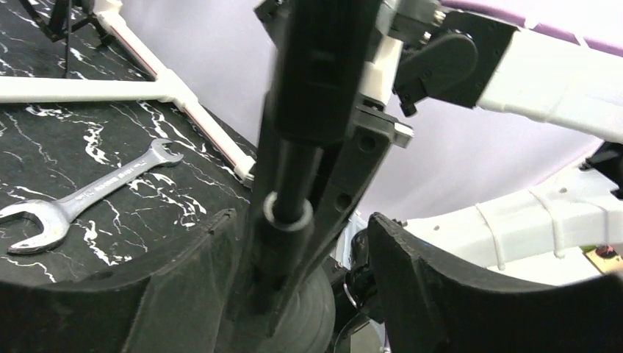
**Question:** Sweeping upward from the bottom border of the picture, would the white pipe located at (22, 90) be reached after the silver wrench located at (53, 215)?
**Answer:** yes

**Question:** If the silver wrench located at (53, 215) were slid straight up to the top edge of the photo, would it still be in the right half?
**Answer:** no

